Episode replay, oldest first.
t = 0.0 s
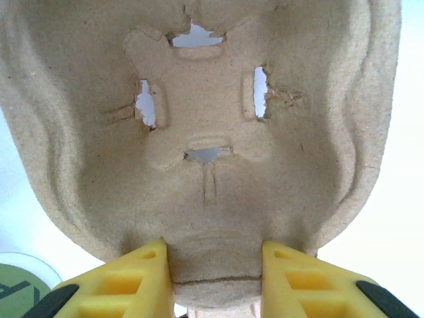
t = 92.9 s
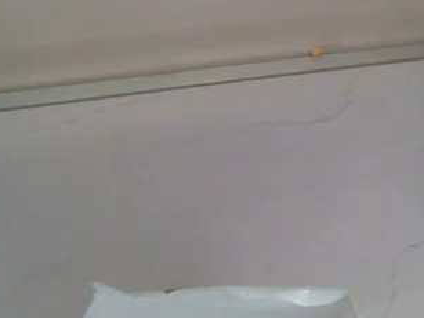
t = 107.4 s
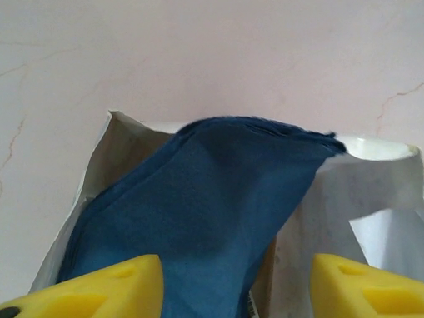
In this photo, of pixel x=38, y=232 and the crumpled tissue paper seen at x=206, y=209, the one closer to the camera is the crumpled tissue paper seen at x=206, y=209.
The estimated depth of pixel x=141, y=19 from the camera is 403 millimeters.
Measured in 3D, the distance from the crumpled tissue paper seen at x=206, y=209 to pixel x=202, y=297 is 43 millimeters.
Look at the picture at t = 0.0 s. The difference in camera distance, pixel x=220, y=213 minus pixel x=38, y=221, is -61 millimeters.
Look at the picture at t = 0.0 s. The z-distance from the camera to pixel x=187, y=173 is 105 millimeters.
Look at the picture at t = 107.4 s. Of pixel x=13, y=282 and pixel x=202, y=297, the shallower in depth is pixel x=202, y=297.
